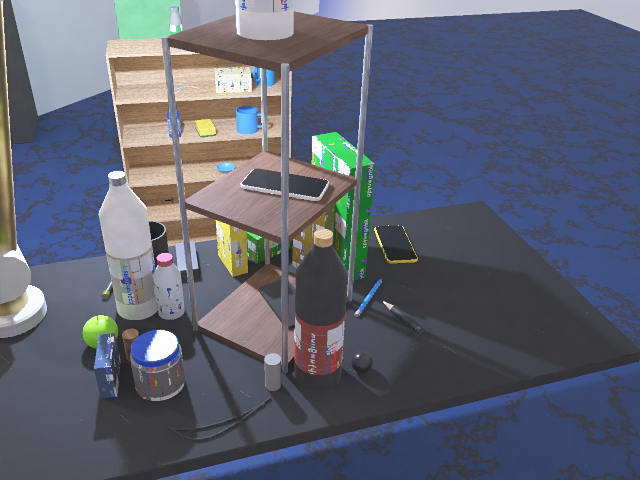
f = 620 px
Give me the depth of the cylinder at pixel x=272, y=371. Measure in mm. No need to be exact. Answer in JSON. Answer: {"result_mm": 1091}
What's the actual width across the bottle at pixel x=168, y=288? Measure in mm. No need to be exact. Answer in JSON. Answer: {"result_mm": 50}
From the image, estimate how long the box at pixel x=107, y=365 really is. Measure in mm. No need to be exact. Answer in JSON. Answer: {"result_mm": 110}
